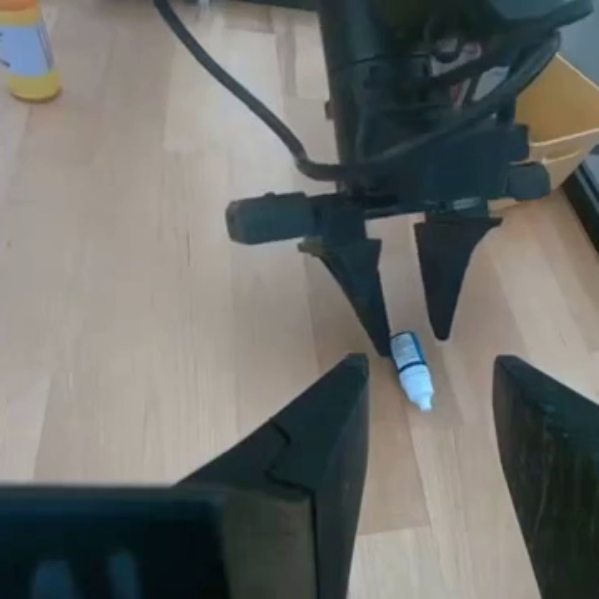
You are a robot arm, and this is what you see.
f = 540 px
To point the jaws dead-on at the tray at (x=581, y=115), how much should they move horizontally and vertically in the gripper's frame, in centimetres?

15.7 centimetres right and 3.8 centimetres up

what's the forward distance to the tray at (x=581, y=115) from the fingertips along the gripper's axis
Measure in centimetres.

about 38.3 centimetres

